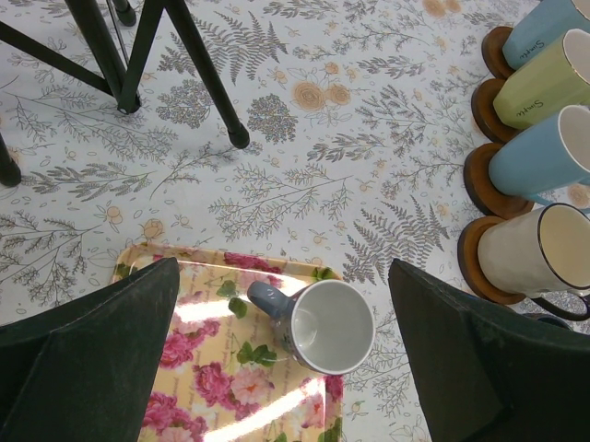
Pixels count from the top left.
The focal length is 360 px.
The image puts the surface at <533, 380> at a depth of 6.4cm.
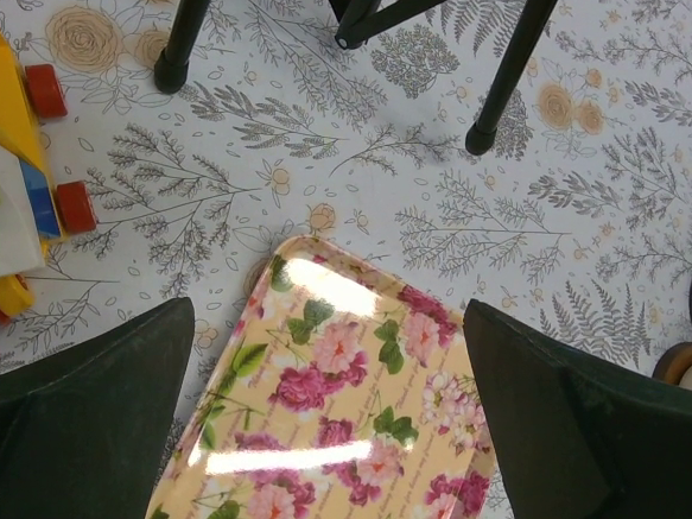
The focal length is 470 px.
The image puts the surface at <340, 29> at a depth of 29.5cm.
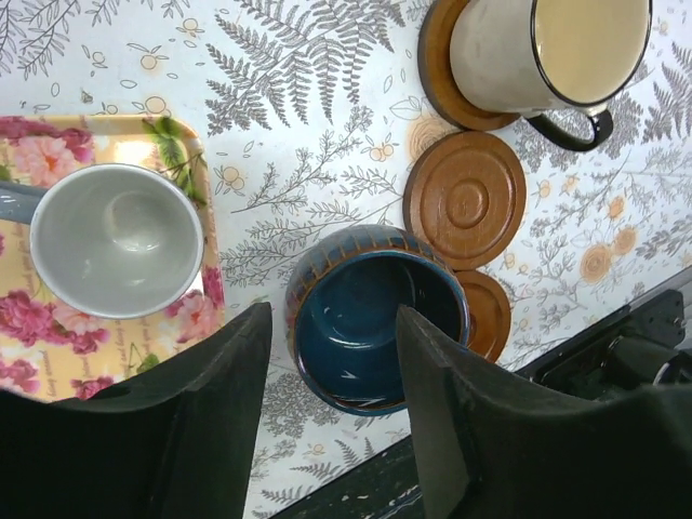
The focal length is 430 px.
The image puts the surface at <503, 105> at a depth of 28.8cm.
